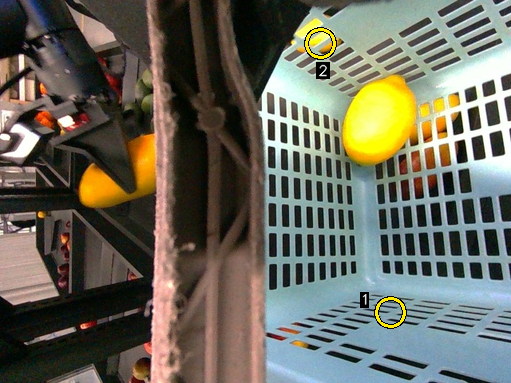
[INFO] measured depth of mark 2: 0.264 metres
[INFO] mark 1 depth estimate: 0.241 metres
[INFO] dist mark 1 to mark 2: 0.222 metres
